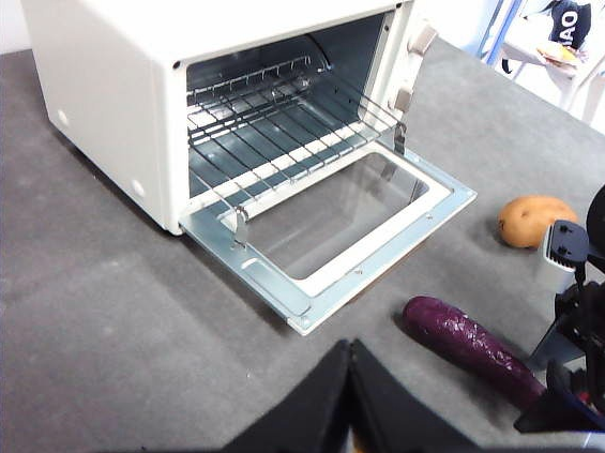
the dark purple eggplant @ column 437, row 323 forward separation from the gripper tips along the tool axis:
28.5 centimeters
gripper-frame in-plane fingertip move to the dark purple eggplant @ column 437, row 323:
right 7.9 centimeters, then down 13.9 centimeters
